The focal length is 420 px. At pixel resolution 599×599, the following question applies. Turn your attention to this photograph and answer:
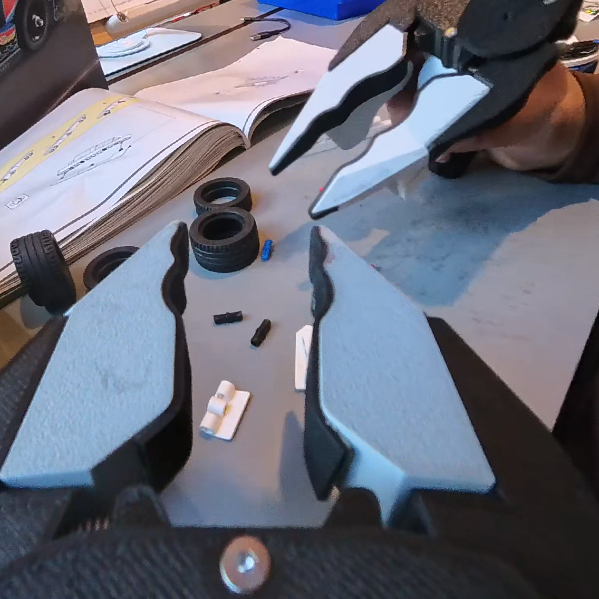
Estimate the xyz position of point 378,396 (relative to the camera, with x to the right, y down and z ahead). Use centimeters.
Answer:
(1.3, 1.6, 7.9)

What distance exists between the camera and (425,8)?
0.224 meters

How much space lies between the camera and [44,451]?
2.50 inches

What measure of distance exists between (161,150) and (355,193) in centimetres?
17.4

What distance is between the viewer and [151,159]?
0.998ft

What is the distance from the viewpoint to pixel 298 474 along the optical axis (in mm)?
180

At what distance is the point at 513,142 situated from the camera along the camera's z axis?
0.896ft

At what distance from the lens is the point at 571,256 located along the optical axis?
26.1 cm

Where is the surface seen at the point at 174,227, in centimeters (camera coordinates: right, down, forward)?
(-3.8, -2.2, 12.1)

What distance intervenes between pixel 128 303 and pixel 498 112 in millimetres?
195

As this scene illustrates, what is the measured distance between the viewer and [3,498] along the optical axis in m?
0.058

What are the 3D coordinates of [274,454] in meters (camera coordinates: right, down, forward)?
(-0.013, 0.064, 0.186)

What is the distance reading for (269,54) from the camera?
546 mm

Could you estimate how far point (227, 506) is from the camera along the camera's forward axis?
0.564 feet
